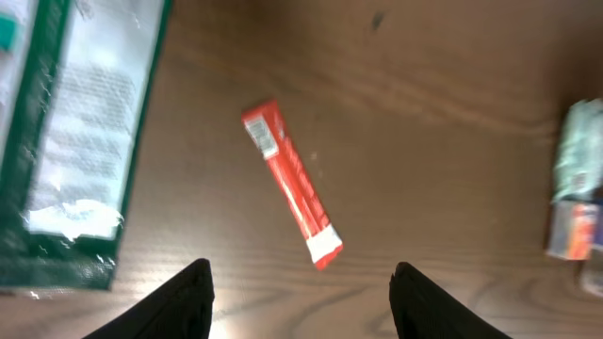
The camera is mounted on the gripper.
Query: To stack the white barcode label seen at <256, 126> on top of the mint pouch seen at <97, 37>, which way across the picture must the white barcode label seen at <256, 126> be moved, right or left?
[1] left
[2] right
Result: [1]
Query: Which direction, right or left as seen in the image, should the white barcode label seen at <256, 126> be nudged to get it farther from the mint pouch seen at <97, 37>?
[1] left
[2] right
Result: [2]
